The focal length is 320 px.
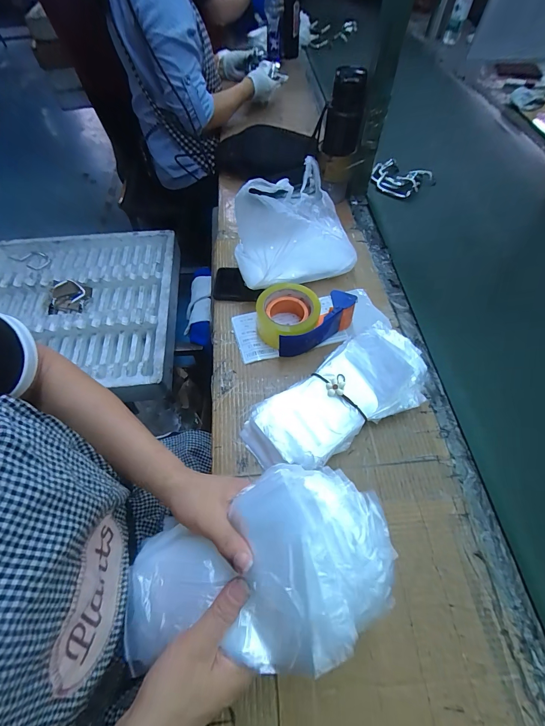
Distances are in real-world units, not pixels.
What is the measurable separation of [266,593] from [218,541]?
0.055m

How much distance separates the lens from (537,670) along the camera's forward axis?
1.053 feet

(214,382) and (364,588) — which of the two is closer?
(364,588)

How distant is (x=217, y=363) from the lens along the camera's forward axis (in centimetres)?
51.7

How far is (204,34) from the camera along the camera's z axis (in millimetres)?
847

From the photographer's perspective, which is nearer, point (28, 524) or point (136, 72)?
point (28, 524)

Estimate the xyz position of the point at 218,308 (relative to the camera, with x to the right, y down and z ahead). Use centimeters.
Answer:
(-9.8, -10.0, 58.2)

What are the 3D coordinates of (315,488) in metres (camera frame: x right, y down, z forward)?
(0.036, 0.105, 0.267)

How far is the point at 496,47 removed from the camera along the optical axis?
54.6cm

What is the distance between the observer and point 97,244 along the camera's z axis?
982 mm

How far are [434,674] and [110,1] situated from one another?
1.342 metres

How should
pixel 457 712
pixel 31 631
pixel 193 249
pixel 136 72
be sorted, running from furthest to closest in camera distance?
pixel 193 249, pixel 136 72, pixel 457 712, pixel 31 631

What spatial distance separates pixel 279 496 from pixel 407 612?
22.4 centimetres

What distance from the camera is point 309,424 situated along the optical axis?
42.2cm

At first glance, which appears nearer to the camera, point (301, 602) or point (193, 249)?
point (301, 602)

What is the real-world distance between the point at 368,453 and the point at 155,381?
48.9 cm

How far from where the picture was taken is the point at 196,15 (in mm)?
810

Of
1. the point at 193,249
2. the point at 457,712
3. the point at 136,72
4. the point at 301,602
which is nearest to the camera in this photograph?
the point at 301,602

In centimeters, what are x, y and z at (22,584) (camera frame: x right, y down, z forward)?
(-14.6, 12.9, 18.5)

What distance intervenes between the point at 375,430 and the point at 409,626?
0.218 metres

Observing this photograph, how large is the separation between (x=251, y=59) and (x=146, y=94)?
1.345ft

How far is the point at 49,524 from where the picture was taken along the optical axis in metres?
0.208

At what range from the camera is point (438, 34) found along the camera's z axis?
125.6 cm
